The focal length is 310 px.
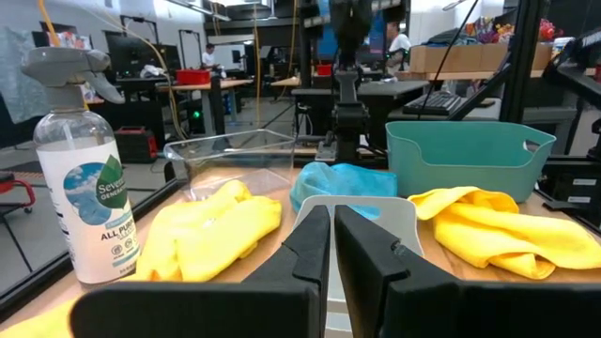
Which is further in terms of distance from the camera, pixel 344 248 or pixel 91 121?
pixel 91 121

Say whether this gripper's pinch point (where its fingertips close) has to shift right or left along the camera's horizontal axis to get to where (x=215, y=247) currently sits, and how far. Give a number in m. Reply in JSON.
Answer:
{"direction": "left", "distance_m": 0.123}

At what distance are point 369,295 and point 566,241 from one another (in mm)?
440

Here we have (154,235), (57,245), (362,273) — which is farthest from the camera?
(57,245)

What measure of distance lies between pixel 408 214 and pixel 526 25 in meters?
0.54

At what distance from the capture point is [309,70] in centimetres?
131.3

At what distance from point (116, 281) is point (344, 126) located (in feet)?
1.75

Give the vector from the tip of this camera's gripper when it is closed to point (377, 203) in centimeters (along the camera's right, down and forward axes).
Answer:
(8.4, 2.0, 27.2)

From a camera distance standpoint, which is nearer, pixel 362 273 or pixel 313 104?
pixel 362 273

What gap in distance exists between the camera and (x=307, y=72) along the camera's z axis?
1.32 metres

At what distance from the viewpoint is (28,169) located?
11.949 feet

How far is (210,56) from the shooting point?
5468mm

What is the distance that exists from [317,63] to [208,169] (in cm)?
101.3

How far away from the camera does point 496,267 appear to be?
0.38 meters

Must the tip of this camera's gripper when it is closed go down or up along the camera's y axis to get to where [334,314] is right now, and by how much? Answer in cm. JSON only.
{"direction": "down", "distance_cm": 12.7}

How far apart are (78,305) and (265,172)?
59.9cm

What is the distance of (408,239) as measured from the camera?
0.35 meters

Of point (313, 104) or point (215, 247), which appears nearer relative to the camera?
point (215, 247)

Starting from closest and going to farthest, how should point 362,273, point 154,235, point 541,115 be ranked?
1. point 362,273
2. point 154,235
3. point 541,115

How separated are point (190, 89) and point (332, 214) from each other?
4568 mm

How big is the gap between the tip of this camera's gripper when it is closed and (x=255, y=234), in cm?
33.1

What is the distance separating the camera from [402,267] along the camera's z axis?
6.3 cm

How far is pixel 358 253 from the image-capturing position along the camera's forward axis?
0.08 m

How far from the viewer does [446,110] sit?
1.03m

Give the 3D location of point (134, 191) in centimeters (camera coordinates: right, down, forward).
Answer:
(-162.6, 18.3, 292.3)

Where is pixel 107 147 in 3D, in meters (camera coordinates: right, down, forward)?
(-0.218, -0.027, 0.336)

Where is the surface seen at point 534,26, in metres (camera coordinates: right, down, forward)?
(0.469, -0.294, 0.609)
